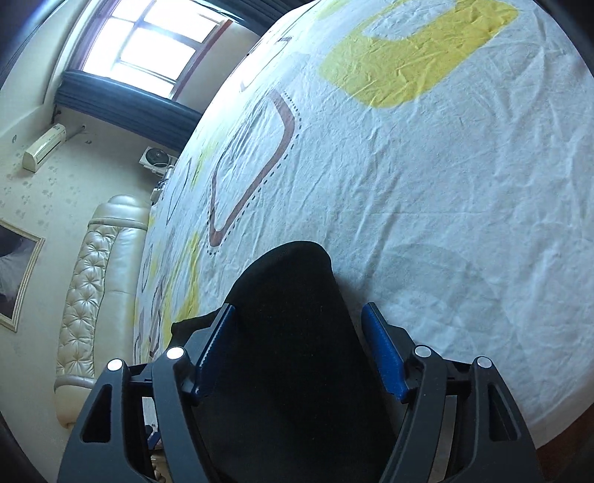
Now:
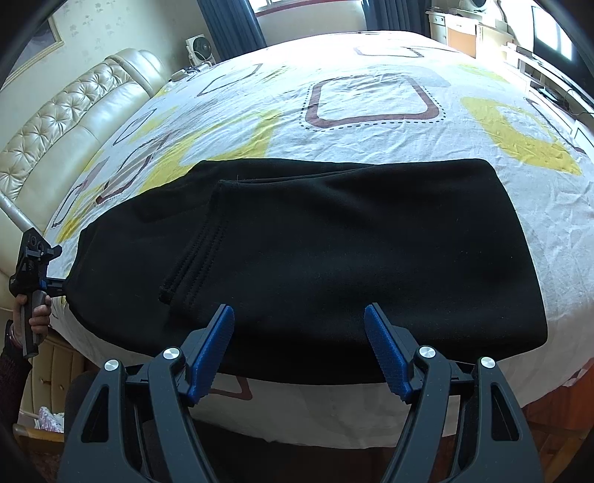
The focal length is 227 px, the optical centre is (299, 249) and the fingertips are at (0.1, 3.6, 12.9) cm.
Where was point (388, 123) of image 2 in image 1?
[251, 201]
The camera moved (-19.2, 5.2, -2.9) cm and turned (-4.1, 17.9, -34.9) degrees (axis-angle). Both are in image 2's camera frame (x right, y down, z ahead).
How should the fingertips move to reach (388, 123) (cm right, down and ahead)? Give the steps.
Same point in image 1: (251, 201)
Lens distortion: too large to triangulate
Depth ≈ 24.8 cm
Right of the camera ≈ 11.6 cm
Down from the camera ≈ -16.4 cm
From the fingertips = (right, down, depth) - fingertips = (11.6, -16.4, 24.8) - (0.1, 3.6, 12.9) = (11.5, -20.0, 11.9) cm
Would closing now pinch that exact spot? no
